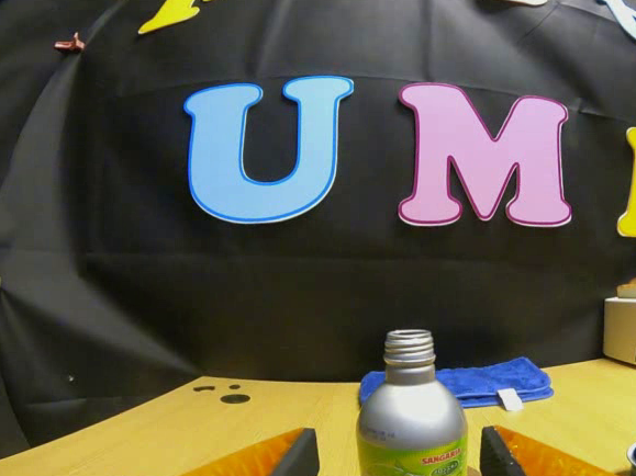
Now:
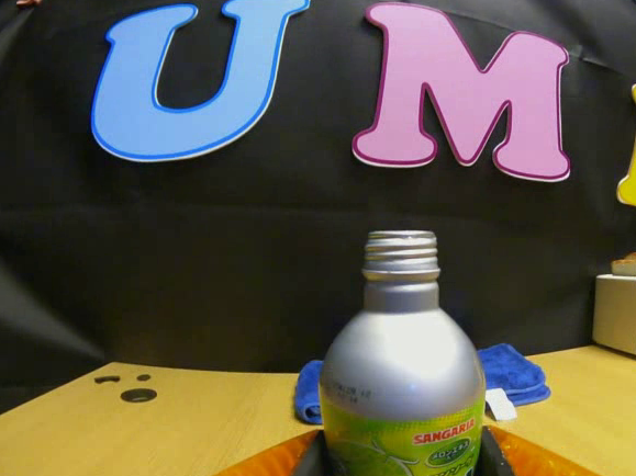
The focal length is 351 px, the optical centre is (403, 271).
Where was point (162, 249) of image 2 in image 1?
[253, 291]
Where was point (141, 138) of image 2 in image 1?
[235, 204]
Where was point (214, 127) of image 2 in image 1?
[294, 198]
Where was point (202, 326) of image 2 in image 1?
[286, 349]
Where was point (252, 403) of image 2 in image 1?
[324, 405]
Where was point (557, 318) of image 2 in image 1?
[572, 336]
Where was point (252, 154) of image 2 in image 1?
[323, 216]
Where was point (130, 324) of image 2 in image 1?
[222, 349]
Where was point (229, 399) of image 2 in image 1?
[311, 404]
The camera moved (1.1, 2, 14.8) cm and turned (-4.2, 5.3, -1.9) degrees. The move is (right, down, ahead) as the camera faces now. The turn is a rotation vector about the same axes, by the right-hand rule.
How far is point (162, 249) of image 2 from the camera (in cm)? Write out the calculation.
Match in image 1: (253, 291)
Lens distortion: too large to triangulate
Estimated depth ~ 37.9 cm
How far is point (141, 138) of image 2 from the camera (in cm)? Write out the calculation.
Match in image 1: (235, 204)
Lens distortion: too large to triangulate
Estimated depth ~ 32.8 cm
